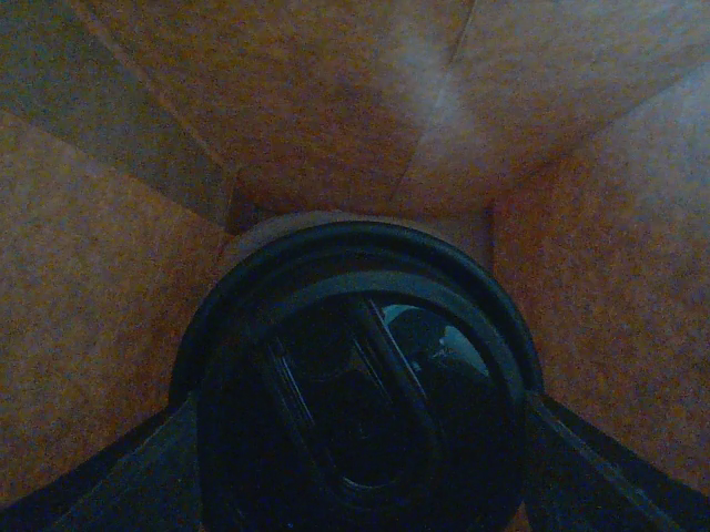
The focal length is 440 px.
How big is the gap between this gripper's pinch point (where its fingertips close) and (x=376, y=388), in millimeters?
9

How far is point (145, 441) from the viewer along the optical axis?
74 mm

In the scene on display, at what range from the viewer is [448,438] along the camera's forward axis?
0.092 metres

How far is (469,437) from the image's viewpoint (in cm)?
9.2

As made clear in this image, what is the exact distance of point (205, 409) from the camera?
88 mm

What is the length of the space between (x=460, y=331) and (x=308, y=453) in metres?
0.041

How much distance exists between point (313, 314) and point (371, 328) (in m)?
0.012

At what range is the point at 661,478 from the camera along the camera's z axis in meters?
0.060

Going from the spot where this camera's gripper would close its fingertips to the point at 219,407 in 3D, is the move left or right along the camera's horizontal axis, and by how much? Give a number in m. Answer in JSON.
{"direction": "left", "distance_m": 0.029}

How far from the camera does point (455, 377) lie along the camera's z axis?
9.2 cm

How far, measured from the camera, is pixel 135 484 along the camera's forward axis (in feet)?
0.229

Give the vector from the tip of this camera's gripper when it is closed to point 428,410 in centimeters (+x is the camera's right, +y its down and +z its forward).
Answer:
(1.4, -0.3, -0.5)

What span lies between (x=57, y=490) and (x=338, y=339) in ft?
0.170

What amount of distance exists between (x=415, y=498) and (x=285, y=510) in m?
0.028

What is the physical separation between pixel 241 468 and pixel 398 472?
0.110 feet

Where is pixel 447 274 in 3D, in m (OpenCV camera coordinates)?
(0.022, 0.002, 0.096)

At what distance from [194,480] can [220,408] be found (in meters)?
0.020

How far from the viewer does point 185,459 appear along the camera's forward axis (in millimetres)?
89

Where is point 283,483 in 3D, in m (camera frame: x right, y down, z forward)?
(-0.014, 0.046, 0.091)

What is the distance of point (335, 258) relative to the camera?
9.1 centimetres

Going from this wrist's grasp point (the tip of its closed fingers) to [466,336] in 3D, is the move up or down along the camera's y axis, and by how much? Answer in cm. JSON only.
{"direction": "up", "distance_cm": 1.9}

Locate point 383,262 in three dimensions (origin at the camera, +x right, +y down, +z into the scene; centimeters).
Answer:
(0.7, -0.1, 9.0)
